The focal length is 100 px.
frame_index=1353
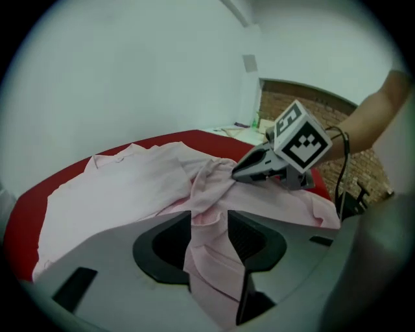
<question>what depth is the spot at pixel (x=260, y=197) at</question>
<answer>176 millimeters</answer>
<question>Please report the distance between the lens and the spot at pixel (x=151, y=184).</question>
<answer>181 millimeters</answer>
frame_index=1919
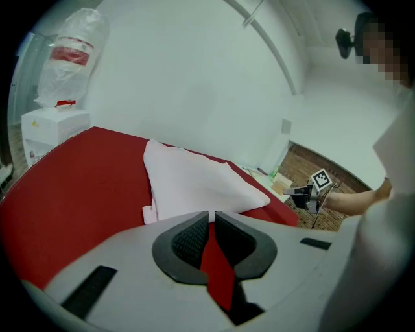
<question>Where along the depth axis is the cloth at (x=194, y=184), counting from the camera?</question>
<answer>332 millimeters</answer>
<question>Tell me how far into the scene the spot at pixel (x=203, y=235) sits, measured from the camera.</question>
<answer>68 millimeters</answer>
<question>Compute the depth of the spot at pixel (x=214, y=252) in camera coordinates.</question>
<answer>155 millimeters</answer>
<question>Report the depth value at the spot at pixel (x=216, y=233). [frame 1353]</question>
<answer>119 millimeters</answer>
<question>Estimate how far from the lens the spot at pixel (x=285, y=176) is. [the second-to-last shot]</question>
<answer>156 millimeters</answer>
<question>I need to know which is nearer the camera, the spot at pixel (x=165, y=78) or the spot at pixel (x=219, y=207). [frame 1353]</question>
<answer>The spot at pixel (x=219, y=207)</answer>
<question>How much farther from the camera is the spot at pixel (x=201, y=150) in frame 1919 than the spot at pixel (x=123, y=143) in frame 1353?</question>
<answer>429 millimeters</answer>
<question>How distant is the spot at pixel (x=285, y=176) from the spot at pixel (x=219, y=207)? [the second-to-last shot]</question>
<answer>134 millimeters</answer>
